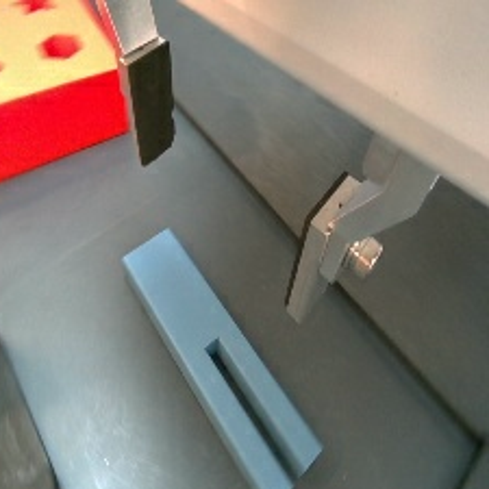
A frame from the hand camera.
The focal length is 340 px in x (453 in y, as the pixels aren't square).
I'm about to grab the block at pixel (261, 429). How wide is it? Somewhere near 1.6 in.
